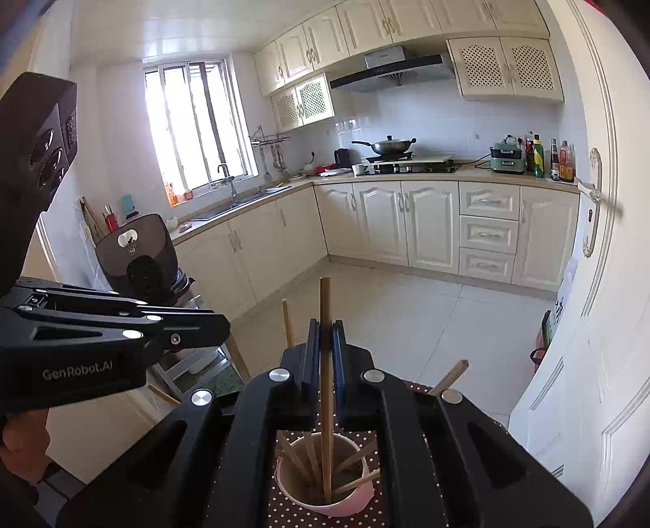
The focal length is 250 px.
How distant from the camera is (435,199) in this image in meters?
1.477

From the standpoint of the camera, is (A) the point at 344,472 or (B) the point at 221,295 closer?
(A) the point at 344,472

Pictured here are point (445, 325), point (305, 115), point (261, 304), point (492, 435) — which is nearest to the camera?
point (492, 435)

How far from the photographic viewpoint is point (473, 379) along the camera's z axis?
951 mm

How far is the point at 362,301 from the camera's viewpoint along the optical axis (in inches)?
67.62

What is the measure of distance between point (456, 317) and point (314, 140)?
220.2cm

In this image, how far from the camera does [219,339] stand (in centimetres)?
12.6

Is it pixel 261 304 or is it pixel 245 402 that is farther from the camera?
pixel 261 304

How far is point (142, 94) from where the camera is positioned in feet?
4.079

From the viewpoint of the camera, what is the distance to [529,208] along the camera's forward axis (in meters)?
1.073

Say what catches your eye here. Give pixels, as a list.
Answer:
- pink cup (325, 493)

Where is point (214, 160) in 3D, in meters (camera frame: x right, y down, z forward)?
(-1.015, -0.965, 2.015)

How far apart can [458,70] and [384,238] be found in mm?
1405

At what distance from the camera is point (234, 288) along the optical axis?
165.5 cm

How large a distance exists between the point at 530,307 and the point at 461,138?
1.334 m

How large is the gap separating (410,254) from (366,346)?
825mm

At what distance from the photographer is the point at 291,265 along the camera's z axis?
2035 millimetres

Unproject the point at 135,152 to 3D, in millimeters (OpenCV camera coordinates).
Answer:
(-1428, -853, 1352)
